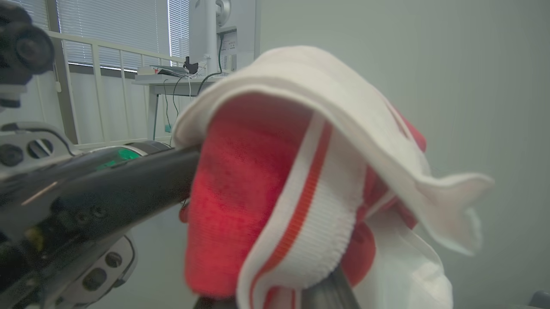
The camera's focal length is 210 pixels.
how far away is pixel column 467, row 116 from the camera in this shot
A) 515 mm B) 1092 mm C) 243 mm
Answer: A
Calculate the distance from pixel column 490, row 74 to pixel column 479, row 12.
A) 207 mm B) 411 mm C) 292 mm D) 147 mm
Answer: D
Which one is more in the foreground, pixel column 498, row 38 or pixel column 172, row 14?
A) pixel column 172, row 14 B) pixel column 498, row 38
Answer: B
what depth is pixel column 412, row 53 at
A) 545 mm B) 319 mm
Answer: A
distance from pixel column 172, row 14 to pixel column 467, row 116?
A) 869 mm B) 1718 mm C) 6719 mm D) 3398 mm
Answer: D
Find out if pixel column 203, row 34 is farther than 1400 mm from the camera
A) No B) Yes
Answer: A
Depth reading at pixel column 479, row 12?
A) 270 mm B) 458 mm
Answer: B
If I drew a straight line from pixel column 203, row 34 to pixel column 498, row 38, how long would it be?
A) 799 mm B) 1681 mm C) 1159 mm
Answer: C
